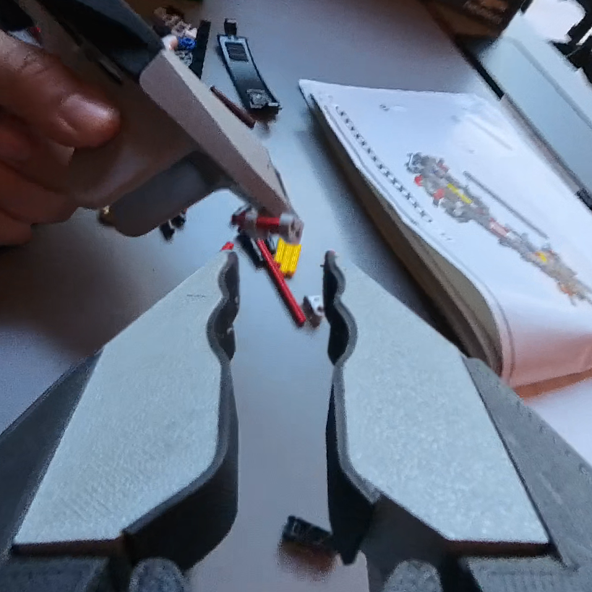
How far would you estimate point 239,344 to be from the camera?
238 mm

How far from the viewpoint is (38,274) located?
22.4 centimetres

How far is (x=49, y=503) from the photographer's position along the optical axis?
0.066 meters

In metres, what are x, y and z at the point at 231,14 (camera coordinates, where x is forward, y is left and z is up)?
(0.416, 0.054, 0.232)

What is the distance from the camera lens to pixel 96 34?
16.3 cm

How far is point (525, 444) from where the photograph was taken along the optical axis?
0.256ft

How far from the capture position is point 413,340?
10.0 cm

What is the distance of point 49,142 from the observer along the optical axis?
0.188m

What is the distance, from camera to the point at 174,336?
0.325 ft

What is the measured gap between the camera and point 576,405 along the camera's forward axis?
0.918 feet

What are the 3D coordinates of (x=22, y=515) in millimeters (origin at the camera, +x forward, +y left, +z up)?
(64, 36, -29)
